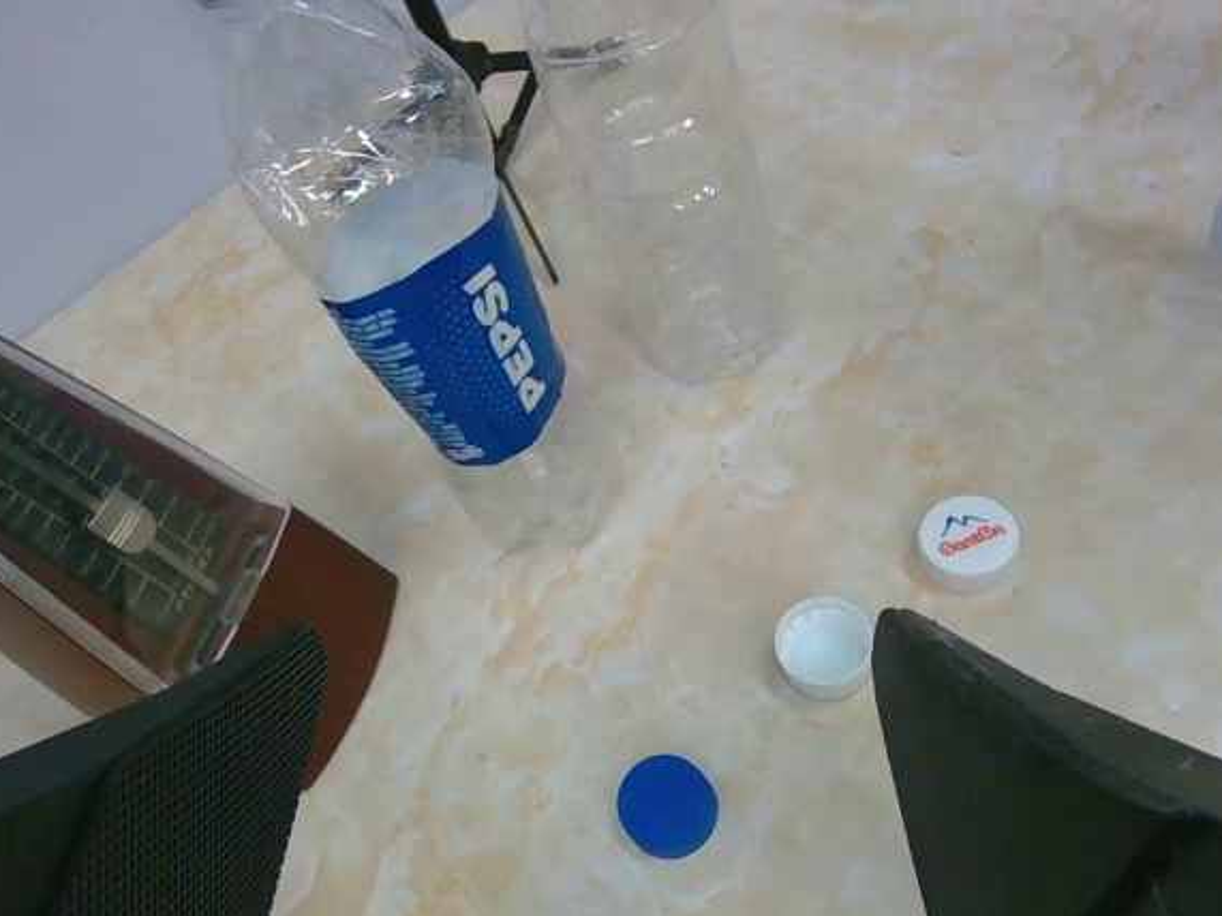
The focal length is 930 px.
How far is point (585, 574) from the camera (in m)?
0.353
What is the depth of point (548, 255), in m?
0.468
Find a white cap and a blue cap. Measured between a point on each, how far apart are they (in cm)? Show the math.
White cap: pixel (966, 529), depth ≈ 30.2 cm
Blue cap: pixel (662, 797), depth ≈ 28.6 cm
Difference across the image ≈ 13.0 cm
Depth difference = 30.2 - 28.6 = 1.6 cm
Distance = √(difference across the image² + depth difference²) = √(13.0² + 1.6²) = 13.1 cm
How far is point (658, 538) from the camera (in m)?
0.352
